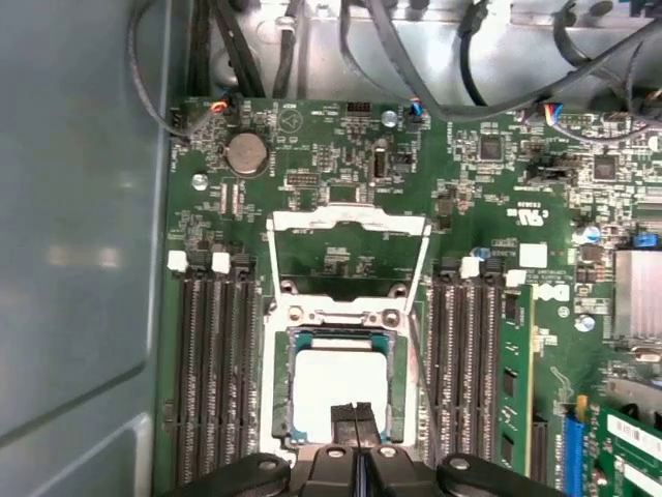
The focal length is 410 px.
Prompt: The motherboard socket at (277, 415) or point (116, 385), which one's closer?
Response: point (116, 385)

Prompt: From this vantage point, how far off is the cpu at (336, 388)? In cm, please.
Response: 19.3cm

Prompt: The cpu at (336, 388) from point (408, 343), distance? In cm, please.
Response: 4.1cm

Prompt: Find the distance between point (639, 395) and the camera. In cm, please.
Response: 16.1cm

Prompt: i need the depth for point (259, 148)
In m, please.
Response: 0.201m

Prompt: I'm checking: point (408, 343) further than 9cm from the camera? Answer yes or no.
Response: yes

